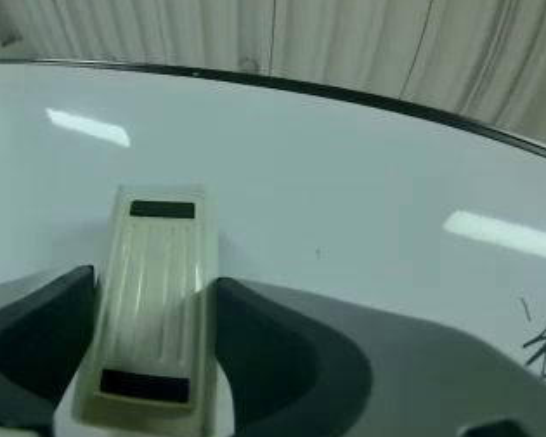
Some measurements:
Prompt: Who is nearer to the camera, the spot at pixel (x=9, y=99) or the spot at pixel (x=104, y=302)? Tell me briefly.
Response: the spot at pixel (x=104, y=302)

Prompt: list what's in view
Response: Dark gripper fingers, a pale eraser-like block, a glossy white surface with a dark rim, some dark marks, and pale pleated material.

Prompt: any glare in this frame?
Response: Yes, two bright light reflections

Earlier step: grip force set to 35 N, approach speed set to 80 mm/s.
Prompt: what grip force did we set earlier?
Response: 35 N

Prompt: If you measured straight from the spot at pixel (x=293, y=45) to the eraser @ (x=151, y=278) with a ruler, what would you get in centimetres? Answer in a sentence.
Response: The distance is about 133.7cm.

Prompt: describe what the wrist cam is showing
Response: A dark gripper holds a pale ribbed block with black end strips, likely an eraser, over a glossy white surface with pleated curtain-like material behind it.

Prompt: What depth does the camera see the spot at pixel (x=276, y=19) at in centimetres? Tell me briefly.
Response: Close to 103.7cm.

